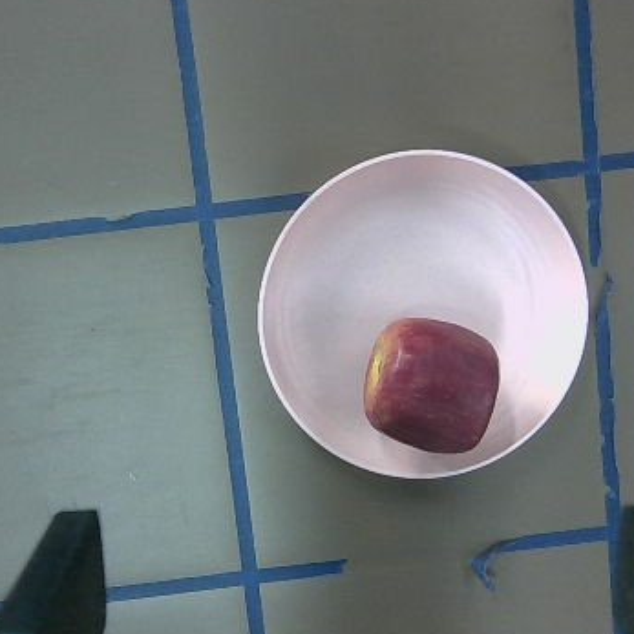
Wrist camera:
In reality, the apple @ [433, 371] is 7.1 cm wide.
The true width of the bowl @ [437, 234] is 19.4 cm.
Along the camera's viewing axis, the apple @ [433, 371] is 45.8 cm out.
